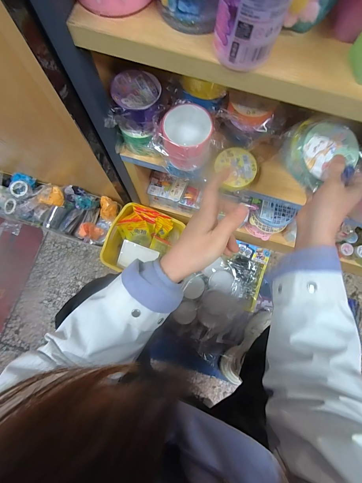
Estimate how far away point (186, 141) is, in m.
0.391
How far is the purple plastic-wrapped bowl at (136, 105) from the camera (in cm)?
43.3
